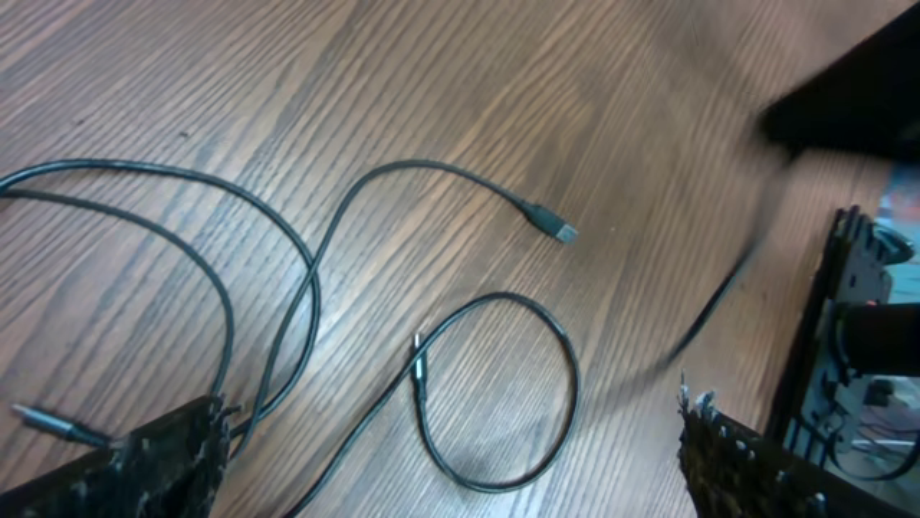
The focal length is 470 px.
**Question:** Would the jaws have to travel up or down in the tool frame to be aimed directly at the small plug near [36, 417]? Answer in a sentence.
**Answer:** Move the gripper down.

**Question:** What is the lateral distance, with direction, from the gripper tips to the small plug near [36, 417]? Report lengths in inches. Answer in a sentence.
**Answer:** It's 8.0 inches left.

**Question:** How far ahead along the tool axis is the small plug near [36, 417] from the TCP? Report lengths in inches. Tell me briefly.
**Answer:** Close to 3.8 inches.

